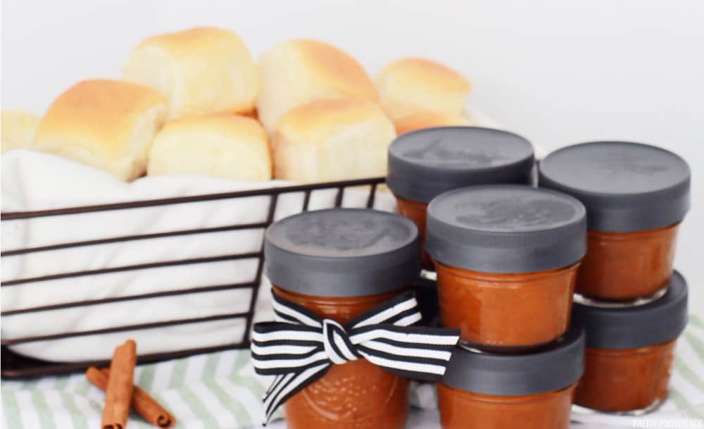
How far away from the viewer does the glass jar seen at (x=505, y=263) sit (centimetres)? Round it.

70 cm

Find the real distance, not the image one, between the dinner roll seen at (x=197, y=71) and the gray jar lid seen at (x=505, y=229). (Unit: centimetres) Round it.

25 cm

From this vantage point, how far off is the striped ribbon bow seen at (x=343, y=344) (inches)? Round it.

28 in

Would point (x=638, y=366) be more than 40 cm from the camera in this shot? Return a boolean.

true

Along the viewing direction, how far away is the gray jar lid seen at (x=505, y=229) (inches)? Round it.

28 in

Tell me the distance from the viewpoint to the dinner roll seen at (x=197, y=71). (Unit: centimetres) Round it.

88 cm

